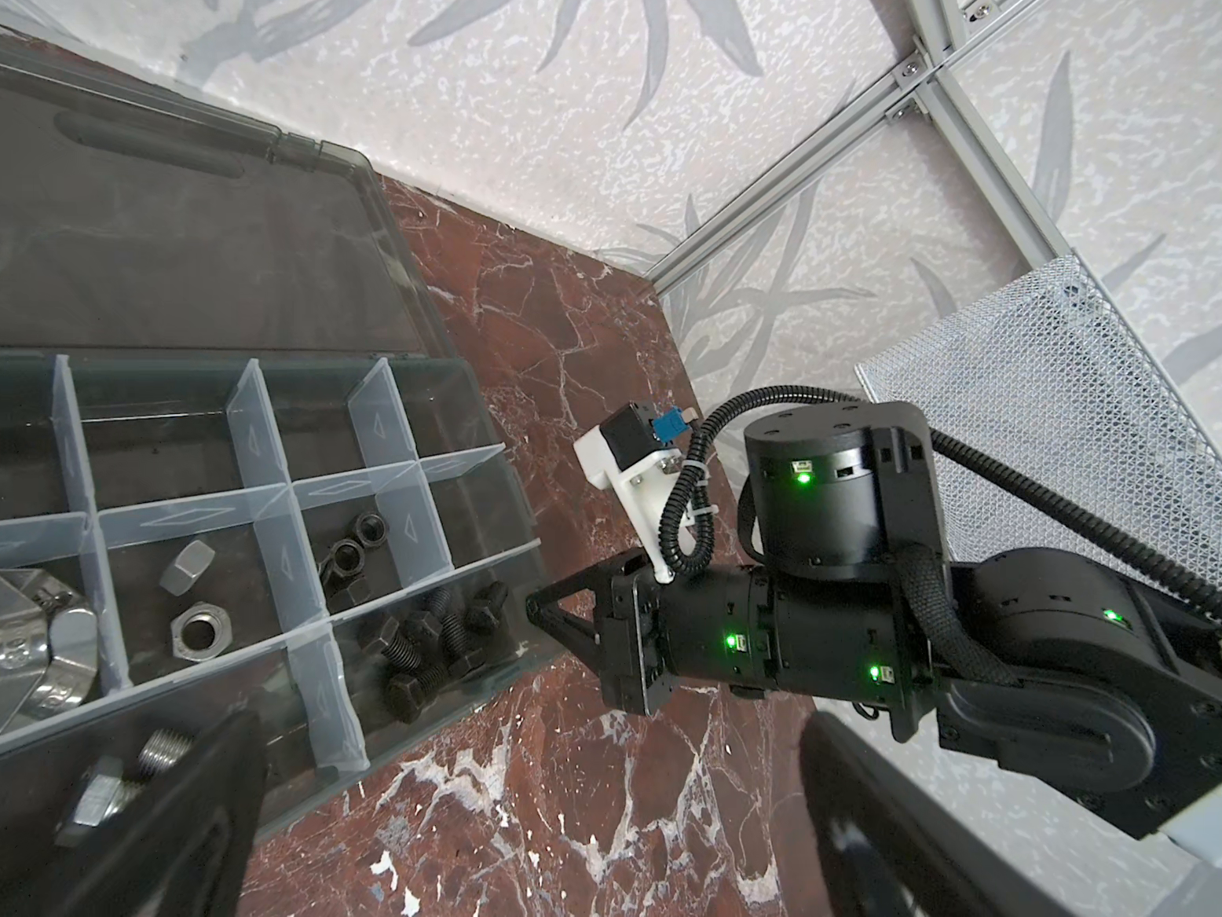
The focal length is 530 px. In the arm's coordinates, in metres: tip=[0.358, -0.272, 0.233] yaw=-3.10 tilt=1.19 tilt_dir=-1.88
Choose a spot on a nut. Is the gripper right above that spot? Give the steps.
Nut: pixel (203, 620)
Where the gripper would land: (205, 801)
Error right in the image ≈ -0.024 m
Error up in the image ≈ 0.067 m
Image right, in the arm's axes = (cos(yaw), sin(yaw)) = (cos(-3.10), sin(-3.10)) = (-0.999, -0.042)
Image up, in the arm's axes = (-sin(yaw), cos(yaw)) = (0.042, -0.999)
Move = error right × image right + error up × image up = -0.024 × (-0.999, -0.042) + 0.067 × (0.042, -0.999) = (0.027, -0.066) m
Target = tip + move = (0.358, -0.272) + (0.027, -0.066) = (0.385, -0.338) m
Distance to move = √(0.027² + (-0.066)²) = 0.071 m
Lined up (within 0.02 m)? 0.071 ≥ 0.02, so no
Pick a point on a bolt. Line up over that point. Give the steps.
Bolt: pixel (386, 643)
Where the gripper would land: (205, 801)
Error right in the image ≈ 0.064 m
Error up in the image ≈ 0.069 m
Image right, in the arm's axes = (cos(yaw), sin(yaw)) = (cos(-3.10), sin(-3.10)) = (-0.999, -0.042)
Image up, in the arm's axes = (-sin(yaw), cos(yaw)) = (0.042, -0.999)
Move = error right × image right + error up × image up = 0.064 × (-0.999, -0.042) + 0.069 × (0.042, -0.999) = (-0.061, -0.072) m
Target = tip + move = (0.358, -0.272) + (-0.061, -0.072) = (0.297, -0.344) m
Distance to move = √((-0.061)² + (-0.072)²) = 0.094 m
Lined up before the move (within 0.02 m)? 0.094 ≥ 0.02, so no
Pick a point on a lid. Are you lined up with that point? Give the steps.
Lid: pixel (25, 201)
Where the gripper would land: (205, 801)
Error right in the image ≈ -0.163 m
Error up in the image ≈ 0.243 m
Image right, in the arm's axes = (cos(yaw), sin(yaw)) = (cos(-3.10), sin(-3.10)) = (-0.999, -0.042)
Image up, in the arm's axes = (-sin(yaw), cos(yaw)) = (0.042, -0.999)
Move = error right × image right + error up × image up = -0.163 × (-0.999, -0.042) + 0.243 × (0.042, -0.999) = (0.173, -0.236) m
Target = tip + move = (0.358, -0.272) + (0.173, -0.236) = (0.531, -0.508) m
Distance to move = √(0.173² + (-0.236)²) = 0.293 m
Lined up (within 0.02 m)? 0.293 ≥ 0.02, so no
